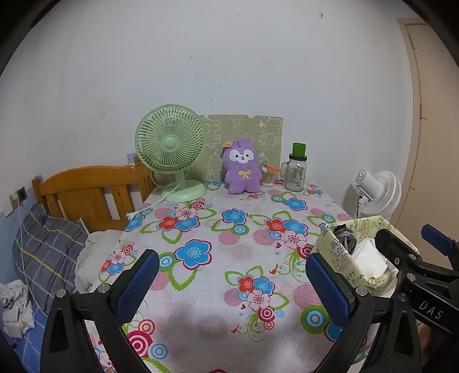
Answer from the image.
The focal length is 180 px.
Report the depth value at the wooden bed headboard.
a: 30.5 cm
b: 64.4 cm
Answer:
b: 64.4 cm
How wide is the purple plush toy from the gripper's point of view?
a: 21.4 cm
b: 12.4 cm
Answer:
b: 12.4 cm
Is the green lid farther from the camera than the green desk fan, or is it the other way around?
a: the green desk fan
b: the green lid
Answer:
b: the green lid
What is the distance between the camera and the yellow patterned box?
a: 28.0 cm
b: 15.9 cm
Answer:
a: 28.0 cm
